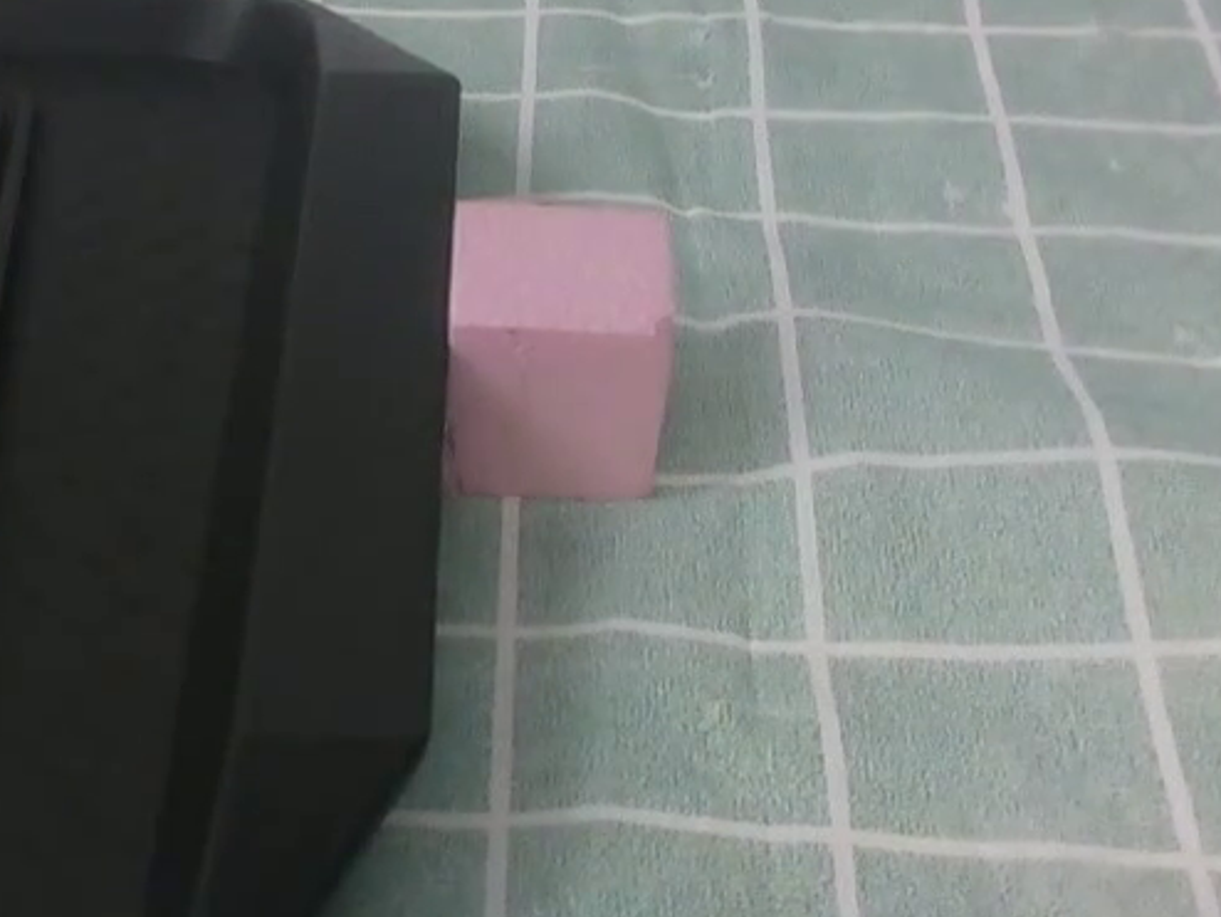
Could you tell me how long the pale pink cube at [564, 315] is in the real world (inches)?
approximately 1.9 in
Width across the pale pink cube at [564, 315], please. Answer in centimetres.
approximately 3.4 cm
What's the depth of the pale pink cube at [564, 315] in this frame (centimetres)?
approximately 34.4 cm
